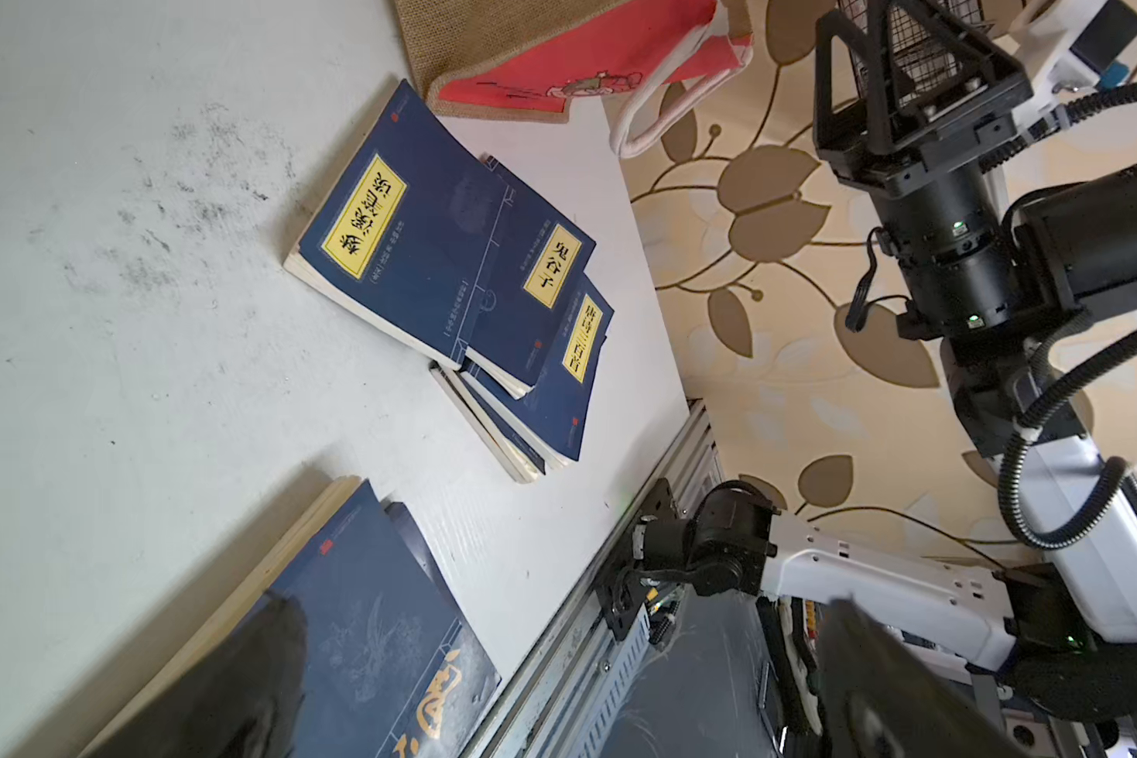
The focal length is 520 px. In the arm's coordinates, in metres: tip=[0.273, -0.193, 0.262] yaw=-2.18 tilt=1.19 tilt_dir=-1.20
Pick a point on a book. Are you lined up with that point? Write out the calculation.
Book: pixel (546, 248)
Going straight down, the gripper lands at: (108, 597)
Gap right in the image ≈ 0.234 m
Gap up in the image ≈ 0.263 m
Image right, in the arm's axes = (cos(yaw), sin(yaw)) = (cos(-2.18), sin(-2.18)) = (-0.572, -0.820)
Image up, in the arm's axes = (-sin(yaw), cos(yaw)) = (0.820, -0.572)
Move = gap right · image right + gap up · image up = 0.234 · (-0.572, -0.820) + 0.263 · (0.820, -0.572) = (0.082, -0.342) m
New position = tip + move = (0.273, -0.193) + (0.082, -0.342) = (0.355, -0.535) m
Distance to move = √(0.082² + (-0.342)²) = 0.352 m
Lined up (within 0.02 m)? 0.352 ≥ 0.02, so no
